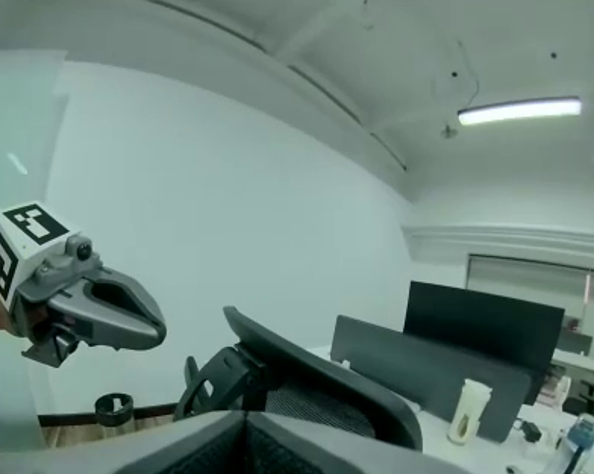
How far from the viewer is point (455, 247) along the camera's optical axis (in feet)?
11.503

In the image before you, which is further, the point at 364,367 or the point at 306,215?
the point at 306,215

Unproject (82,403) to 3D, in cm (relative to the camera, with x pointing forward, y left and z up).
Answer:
(84.8, 145.7, -108.5)

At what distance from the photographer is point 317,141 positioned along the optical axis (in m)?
2.653

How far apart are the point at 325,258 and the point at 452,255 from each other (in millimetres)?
2442

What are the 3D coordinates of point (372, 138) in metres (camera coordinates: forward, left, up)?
(3.501, -1.141, 1.494)

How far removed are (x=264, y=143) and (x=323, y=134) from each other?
922 millimetres

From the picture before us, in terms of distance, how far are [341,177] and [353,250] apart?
34.27 inches

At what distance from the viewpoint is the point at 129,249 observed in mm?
1285

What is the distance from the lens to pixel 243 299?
179.7 centimetres

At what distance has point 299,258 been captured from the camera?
2.239 m

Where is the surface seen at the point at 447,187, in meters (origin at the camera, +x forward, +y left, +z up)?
(3.703, -2.500, 0.910)

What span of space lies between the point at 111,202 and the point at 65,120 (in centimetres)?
70.9

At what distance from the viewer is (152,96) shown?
1.505 metres

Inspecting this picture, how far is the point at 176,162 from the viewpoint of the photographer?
1585 millimetres

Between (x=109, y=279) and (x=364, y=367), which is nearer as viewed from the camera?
(x=109, y=279)

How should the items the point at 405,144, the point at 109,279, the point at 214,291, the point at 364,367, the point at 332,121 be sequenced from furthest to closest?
the point at 405,144
the point at 332,121
the point at 214,291
the point at 364,367
the point at 109,279

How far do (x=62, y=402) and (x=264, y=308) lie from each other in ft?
5.867

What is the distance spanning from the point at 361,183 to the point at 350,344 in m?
2.447

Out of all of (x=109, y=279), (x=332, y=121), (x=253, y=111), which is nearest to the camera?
(x=109, y=279)

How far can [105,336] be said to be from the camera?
0.133 meters

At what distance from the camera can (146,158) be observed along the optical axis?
1435 millimetres

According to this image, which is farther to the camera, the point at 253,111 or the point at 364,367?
the point at 253,111
